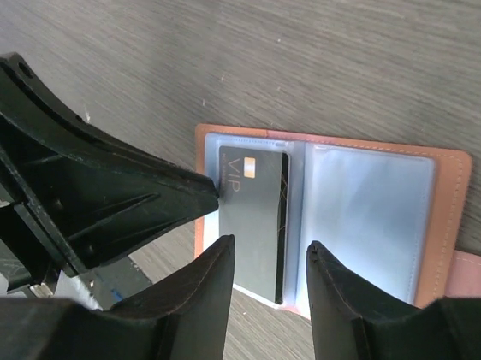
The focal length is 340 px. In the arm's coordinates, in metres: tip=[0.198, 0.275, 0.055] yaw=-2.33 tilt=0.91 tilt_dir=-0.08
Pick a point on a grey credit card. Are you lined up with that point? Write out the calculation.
Grey credit card: at (253, 174)
Where the gripper would land if lowered vertically: (310, 229)
Error right in the picture: about -0.037 m
Error up in the picture: about 0.026 m
Picture right, in the arm's axes = (cos(yaw), sin(yaw)) = (cos(-2.33), sin(-2.33)) = (-0.688, -0.725)
Picture up, in the arm's axes = (-sin(yaw), cos(yaw)) = (0.725, -0.688)
Move = error right * picture right + error up * picture up = -0.037 * (-0.688, -0.725) + 0.026 * (0.725, -0.688) = (0.044, 0.009) m
New position = tip + move = (0.198, 0.275) + (0.044, 0.009) = (0.242, 0.284) m
Length of the move = sqrt(0.044^2 + 0.009^2) = 0.045 m
Lined up (within 0.02 m)? 0.045 >= 0.02, so no
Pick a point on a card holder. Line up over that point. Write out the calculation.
Card holder: at (438, 187)
Where the gripper would land if lowered vertically: (310, 229)
Error right in the picture: about 0.059 m
Error up in the picture: about 0.028 m
Picture right, in the arm's axes = (cos(yaw), sin(yaw)) = (cos(-2.33), sin(-2.33)) = (-0.688, -0.725)
Picture up, in the arm's axes = (-sin(yaw), cos(yaw)) = (0.725, -0.688)
Move = error right * picture right + error up * picture up = 0.059 * (-0.688, -0.725) + 0.028 * (0.725, -0.688) = (-0.020, -0.062) m
New position = tip + move = (0.198, 0.275) + (-0.020, -0.062) = (0.178, 0.213) m
Length of the move = sqrt((-0.020)^2 + (-0.062)^2) = 0.065 m
Lined up before moving (within 0.02 m)? 0.065 >= 0.02, so no
